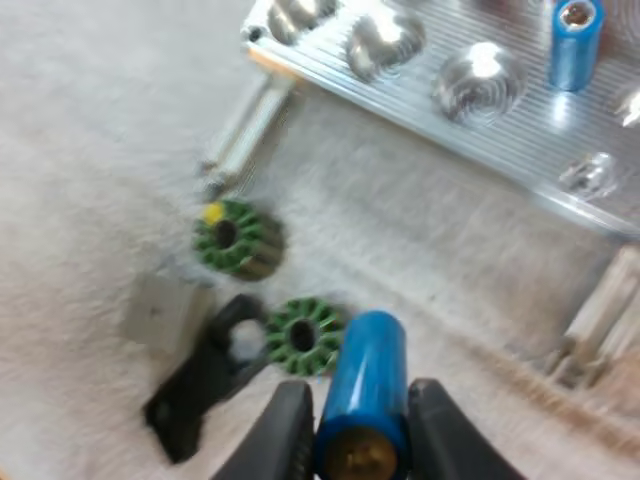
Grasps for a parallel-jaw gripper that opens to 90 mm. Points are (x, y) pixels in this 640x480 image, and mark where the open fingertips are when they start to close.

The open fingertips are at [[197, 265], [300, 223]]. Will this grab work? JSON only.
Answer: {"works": true}

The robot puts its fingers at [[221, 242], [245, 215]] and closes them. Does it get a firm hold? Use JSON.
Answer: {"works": false, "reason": "too_narrow"}

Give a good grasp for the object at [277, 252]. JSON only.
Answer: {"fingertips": [[181, 272], [318, 219]]}

